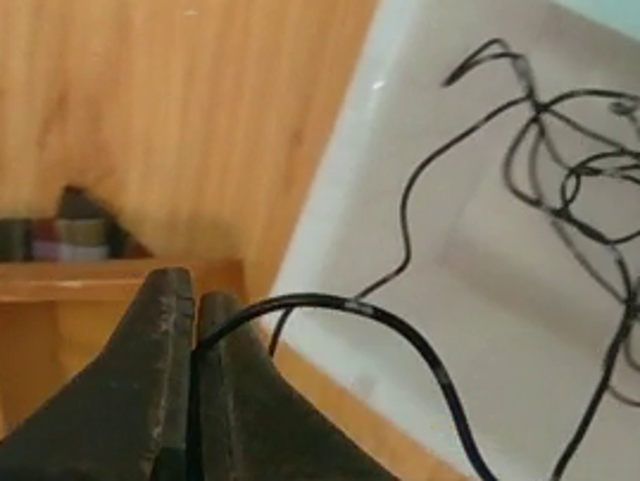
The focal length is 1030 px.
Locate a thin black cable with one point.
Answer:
(400, 327)

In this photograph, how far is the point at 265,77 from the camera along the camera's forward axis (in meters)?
0.367

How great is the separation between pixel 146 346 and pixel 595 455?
8.30 inches

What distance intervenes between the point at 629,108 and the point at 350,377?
0.351ft

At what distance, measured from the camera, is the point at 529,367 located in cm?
31.0

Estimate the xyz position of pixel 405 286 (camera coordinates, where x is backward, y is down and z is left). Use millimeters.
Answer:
(-310, 13, -24)

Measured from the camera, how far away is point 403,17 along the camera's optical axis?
0.243m

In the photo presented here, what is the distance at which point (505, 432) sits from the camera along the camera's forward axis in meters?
0.300

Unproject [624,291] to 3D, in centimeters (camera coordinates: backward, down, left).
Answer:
(-30.2, 1.4, -8.4)

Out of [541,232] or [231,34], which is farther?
[231,34]

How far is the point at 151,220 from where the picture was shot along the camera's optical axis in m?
0.411

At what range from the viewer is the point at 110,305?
0.409 m

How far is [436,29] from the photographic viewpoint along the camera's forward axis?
0.251 m

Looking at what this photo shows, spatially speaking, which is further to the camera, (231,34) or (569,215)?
(231,34)

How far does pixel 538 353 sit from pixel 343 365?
71mm

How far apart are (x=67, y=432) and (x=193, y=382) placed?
1.9 centimetres

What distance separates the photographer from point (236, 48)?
372mm
